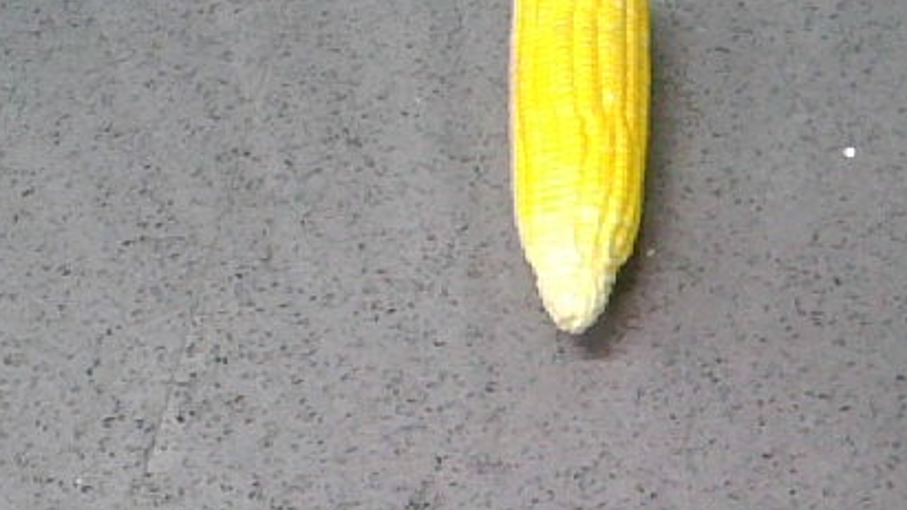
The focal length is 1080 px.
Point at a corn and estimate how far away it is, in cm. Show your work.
Pixel: (579, 47)
Edges: (513, 130), (647, 130)
Size in the image = 647 − 513 = 134 px
True size ≈ 4.5 cm
Depth = focal length × true size / size in the image = 1080 × 4.5 / 134 = 36.3 cm
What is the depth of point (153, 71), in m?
0.445
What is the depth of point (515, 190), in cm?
35.7
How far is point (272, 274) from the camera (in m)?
0.375
